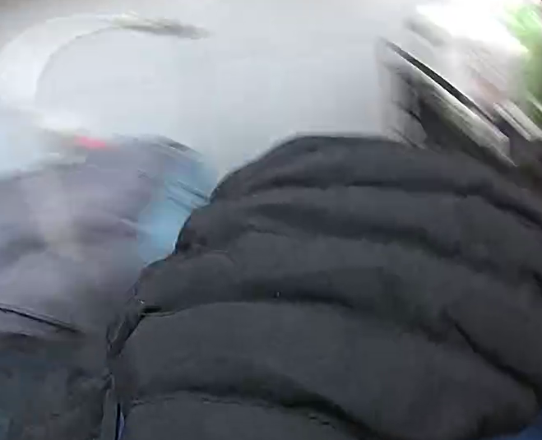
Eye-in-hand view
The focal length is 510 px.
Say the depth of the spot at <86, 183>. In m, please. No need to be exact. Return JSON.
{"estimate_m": 0.87}
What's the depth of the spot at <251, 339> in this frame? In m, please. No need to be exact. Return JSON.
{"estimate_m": 0.10}
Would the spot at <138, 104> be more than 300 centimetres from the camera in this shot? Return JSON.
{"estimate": false}
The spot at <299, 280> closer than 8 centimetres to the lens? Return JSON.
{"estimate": false}
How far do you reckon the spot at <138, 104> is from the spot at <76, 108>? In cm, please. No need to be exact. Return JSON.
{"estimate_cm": 18}
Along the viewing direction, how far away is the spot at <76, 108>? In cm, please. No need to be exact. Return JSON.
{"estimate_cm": 126}
